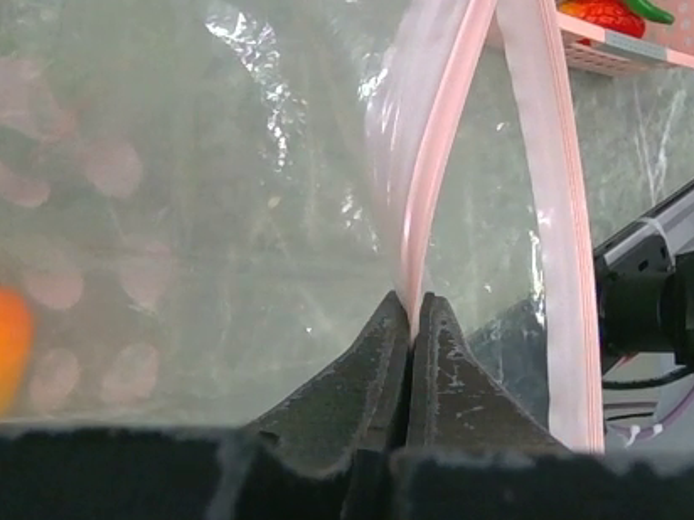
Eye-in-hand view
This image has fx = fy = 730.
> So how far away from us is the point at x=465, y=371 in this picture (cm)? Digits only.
9.9
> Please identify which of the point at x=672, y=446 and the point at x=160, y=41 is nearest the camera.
point at x=160, y=41
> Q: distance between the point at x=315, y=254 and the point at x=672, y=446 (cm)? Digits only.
41.0
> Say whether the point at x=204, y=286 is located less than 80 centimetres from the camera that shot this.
Yes.
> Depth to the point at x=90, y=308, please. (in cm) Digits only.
35.5
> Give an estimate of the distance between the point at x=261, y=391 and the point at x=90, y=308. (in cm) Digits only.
9.4
